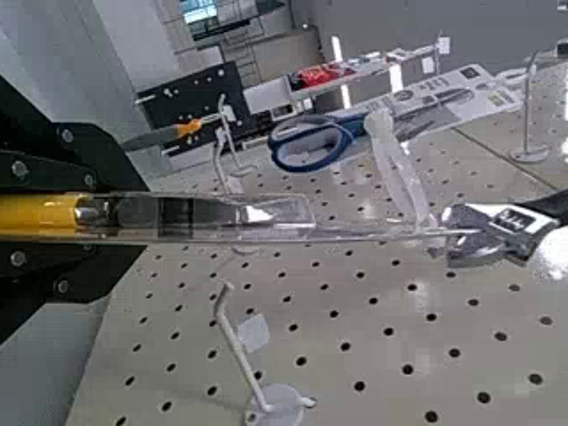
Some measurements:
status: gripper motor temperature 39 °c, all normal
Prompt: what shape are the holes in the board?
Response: they're small and round.

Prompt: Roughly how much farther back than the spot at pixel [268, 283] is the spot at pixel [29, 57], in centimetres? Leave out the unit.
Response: 208.4

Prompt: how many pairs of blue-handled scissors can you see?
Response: just one

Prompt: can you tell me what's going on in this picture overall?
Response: it's a tilted view of a pale perforated board with metal hooks and some hand tools on it, including scissors and a wrench. black gripper parts and a yellow piece with clear plastic stick in from the left. more shelves and items are visible in the background.

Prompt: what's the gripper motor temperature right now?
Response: 39 °c

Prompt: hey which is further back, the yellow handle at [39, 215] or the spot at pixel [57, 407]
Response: spot at pixel [57, 407]

